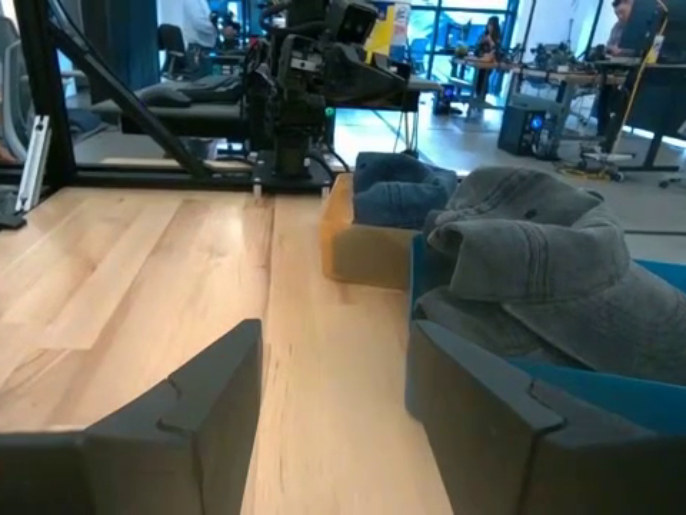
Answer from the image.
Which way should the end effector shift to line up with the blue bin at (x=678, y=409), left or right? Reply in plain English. For alignment with the blue bin at (x=678, y=409), the direction of travel is right.
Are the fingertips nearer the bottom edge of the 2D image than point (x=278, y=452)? No.
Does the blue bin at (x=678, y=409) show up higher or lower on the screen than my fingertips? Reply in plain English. The blue bin at (x=678, y=409) is lower in the picture.
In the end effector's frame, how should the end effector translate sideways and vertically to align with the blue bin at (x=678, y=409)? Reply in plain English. To line the gripper up with the blue bin at (x=678, y=409) in its own frame, it should move 8.4 inches to the right and 4.8 inches down.
